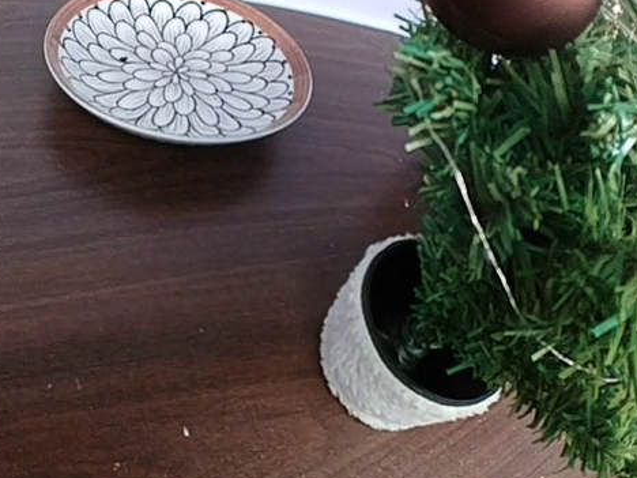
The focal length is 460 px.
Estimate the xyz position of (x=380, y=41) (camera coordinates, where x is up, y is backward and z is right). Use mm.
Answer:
(251, -542, 74)

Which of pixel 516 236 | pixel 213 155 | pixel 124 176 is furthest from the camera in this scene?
pixel 213 155

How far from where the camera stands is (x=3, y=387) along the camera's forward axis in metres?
0.177

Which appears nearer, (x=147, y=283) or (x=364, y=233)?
(x=147, y=283)

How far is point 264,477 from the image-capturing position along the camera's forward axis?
208 mm

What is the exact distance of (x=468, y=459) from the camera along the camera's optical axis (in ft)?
0.851

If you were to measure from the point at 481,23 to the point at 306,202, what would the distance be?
0.240 m

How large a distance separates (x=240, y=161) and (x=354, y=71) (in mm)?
210

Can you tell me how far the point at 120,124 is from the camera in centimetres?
24.6

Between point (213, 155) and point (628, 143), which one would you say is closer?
point (628, 143)

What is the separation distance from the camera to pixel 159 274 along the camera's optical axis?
24.8cm

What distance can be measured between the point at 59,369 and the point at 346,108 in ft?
1.074

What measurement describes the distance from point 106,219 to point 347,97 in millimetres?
265

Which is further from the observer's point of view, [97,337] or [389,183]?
[389,183]

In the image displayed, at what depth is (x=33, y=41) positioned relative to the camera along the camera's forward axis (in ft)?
0.988

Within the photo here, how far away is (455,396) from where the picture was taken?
21.6 centimetres

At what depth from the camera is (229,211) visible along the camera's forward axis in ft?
0.962

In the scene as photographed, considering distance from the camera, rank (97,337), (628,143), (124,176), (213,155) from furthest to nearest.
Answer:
(213,155)
(124,176)
(97,337)
(628,143)

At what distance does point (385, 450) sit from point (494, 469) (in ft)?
0.286

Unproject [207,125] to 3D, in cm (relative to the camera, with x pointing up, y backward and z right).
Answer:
(8.0, -31.5, -7.9)

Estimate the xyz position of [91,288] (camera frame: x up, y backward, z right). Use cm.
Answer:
(-2.4, -22.5, -12.2)

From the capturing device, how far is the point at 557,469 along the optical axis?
0.931 feet

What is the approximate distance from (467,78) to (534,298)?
0.193ft
